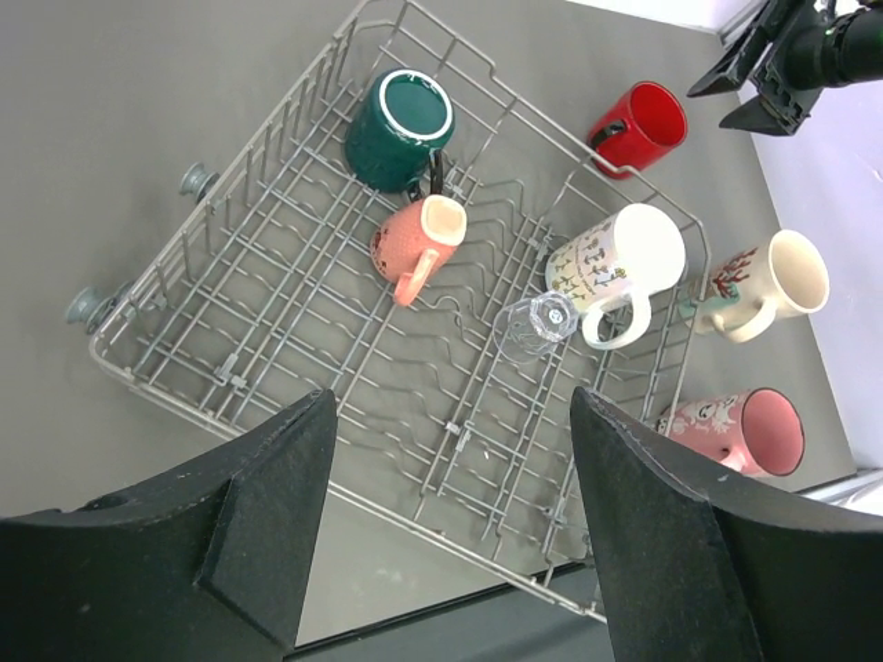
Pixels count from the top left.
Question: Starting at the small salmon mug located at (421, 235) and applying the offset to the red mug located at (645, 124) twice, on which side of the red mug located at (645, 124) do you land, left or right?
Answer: right

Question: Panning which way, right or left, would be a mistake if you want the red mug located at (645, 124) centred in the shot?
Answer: left

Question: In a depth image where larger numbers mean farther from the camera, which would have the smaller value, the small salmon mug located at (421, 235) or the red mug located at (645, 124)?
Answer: the small salmon mug

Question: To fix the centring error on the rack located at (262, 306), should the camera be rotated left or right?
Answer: left

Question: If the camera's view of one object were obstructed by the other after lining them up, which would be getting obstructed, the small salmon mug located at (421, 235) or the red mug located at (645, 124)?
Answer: the red mug

